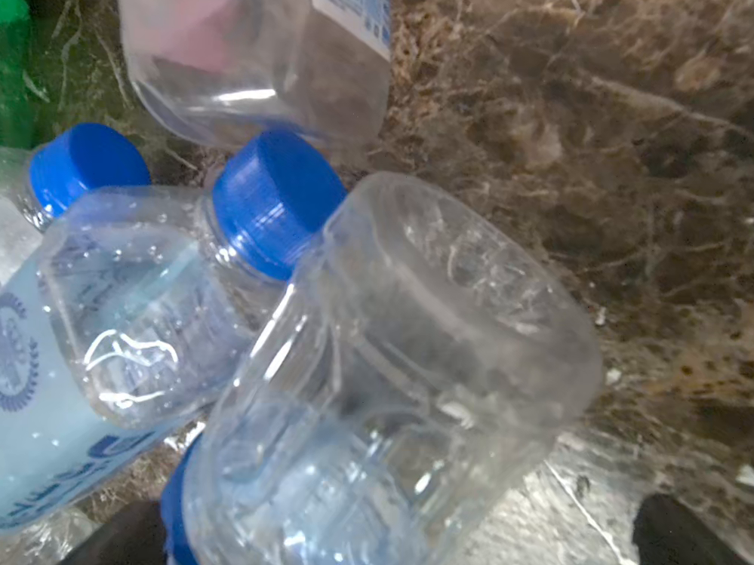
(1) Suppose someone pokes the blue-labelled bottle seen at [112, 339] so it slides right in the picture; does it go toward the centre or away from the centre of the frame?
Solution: toward the centre
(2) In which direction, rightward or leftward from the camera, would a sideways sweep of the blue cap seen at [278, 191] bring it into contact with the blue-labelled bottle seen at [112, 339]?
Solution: leftward
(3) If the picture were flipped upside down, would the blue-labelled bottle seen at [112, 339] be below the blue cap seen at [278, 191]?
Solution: no
